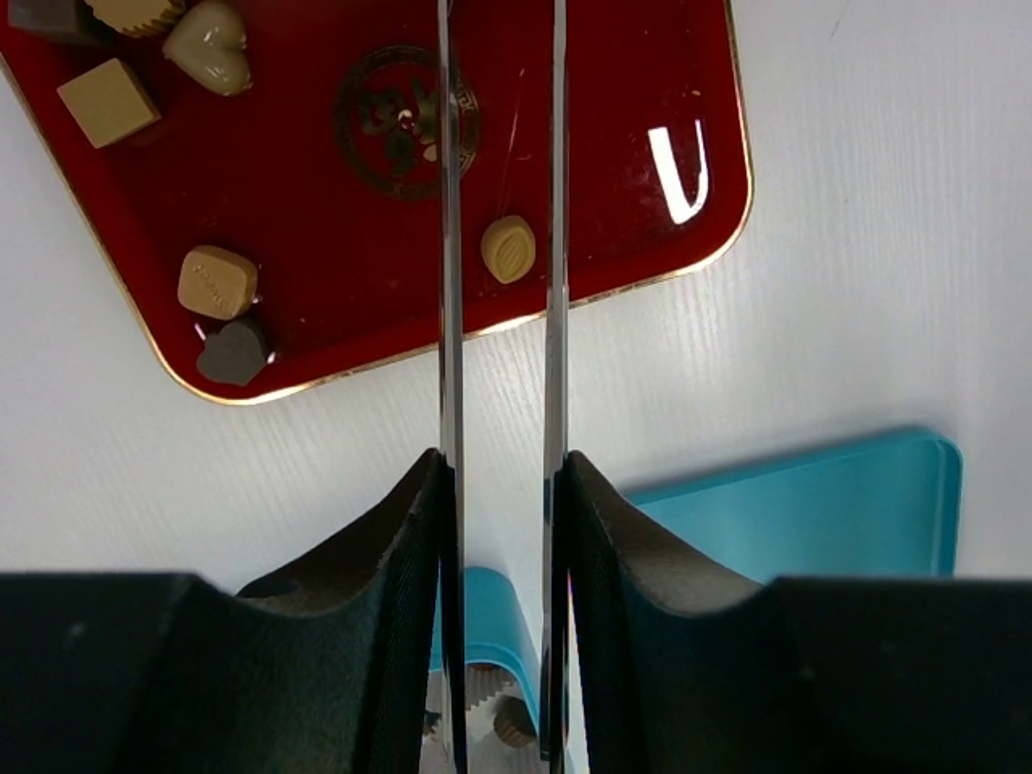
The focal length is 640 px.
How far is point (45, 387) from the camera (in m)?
0.264
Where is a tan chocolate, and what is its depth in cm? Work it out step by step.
Pixel: (508, 249)
Edge pixels: (495, 221), (522, 276)
Apparent span = √((522 - 495)² + (276 - 221)²) = 61 px
Real span ≈ 2.4 cm
Distance = focal length · real span / apparent span = 640 · 2.4 / 61 = 25.2 cm
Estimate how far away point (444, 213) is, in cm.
25.1
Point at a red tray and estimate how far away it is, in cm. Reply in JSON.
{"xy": [629, 97], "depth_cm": 24.2}
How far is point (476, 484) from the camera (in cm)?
30.0
